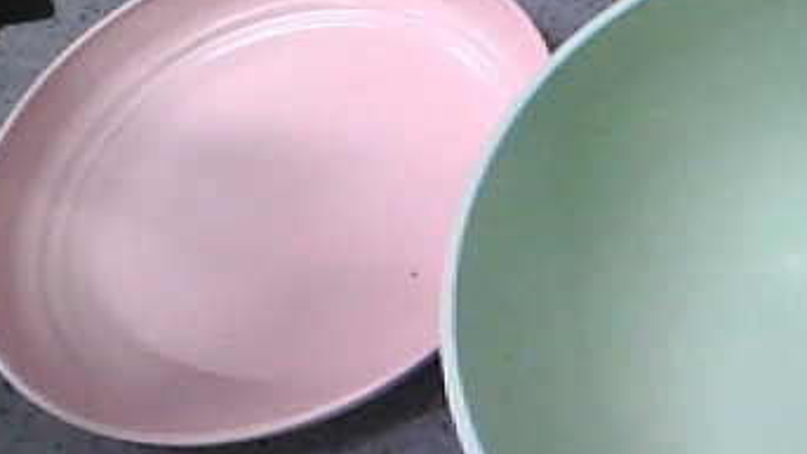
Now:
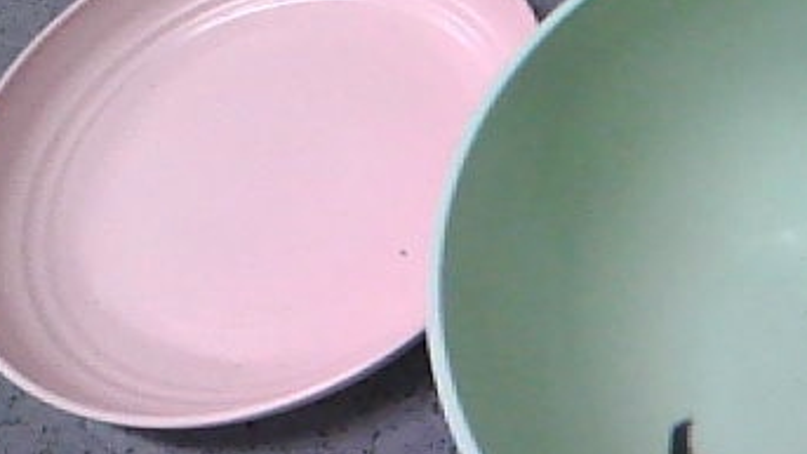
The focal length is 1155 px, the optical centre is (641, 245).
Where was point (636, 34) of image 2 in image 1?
[646, 62]
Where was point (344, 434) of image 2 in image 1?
[355, 452]
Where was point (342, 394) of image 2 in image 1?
[353, 413]
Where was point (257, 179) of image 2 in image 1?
[271, 201]
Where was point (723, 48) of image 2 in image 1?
[731, 76]
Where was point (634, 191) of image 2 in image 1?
[643, 216]
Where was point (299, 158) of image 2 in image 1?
[313, 180]
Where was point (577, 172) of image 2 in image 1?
[588, 197]
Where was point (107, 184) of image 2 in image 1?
[123, 205]
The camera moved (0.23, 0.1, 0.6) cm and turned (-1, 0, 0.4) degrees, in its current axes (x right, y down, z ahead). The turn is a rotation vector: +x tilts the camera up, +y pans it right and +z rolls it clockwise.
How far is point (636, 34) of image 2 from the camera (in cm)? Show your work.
Match in image 1: (646, 62)
Lens distortion: small
Without the rotation = (646, 62) rotated by (1, 0, -0.4) degrees = (645, 41)
Disparity in x = 645 − 636 = 9 px, too small to triangulate
Depth by eye ≈ 29.7 cm
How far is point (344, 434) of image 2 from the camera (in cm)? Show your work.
Match in image 1: (355, 452)
Lens distortion: small
Without the rotation = (355, 452) rotated by (1, 0, -0.4) degrees = (357, 433)
Disparity in x = 357 − 344 = 13 px
Pixels from centre = 357 − 641 = -284 px
Depth = (focal length × move right − pixels from centre × move ahead) ÷ disparity = (1155 × 0.23 − (-284) × 0.6) ÷ 13 = (265.65 − (-170.4)) ÷ 13 = 436.05 ÷ 13 = 33.5 cm
